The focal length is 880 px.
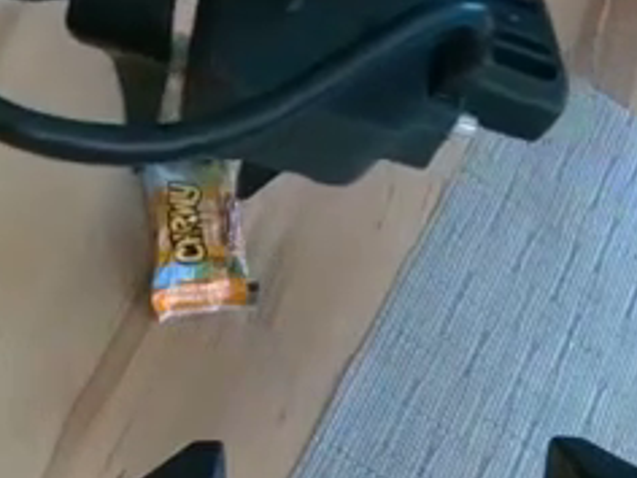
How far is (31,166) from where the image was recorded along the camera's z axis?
1.080 feet

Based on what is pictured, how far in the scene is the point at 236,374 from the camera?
0.32 metres

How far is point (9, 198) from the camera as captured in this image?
32.1 cm

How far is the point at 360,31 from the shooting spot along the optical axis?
193 mm

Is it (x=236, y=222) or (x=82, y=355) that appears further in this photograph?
(x=236, y=222)

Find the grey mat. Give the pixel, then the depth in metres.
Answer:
(508, 376), 0.349 metres

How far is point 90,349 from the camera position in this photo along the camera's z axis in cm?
30.5

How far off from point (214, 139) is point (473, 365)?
0.21 m

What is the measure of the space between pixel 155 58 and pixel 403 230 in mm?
152

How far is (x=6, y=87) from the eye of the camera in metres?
0.34

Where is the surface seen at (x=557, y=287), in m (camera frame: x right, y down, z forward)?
(0.102, 0.021, 0.376)

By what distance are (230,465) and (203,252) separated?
0.08m

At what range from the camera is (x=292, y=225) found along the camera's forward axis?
0.35m

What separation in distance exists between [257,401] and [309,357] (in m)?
0.03

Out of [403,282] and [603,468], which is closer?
[603,468]

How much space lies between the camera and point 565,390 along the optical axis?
0.35 m

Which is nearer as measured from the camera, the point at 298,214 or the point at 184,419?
the point at 184,419

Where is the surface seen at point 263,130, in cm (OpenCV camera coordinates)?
(-1.1, -2.1, 17.4)
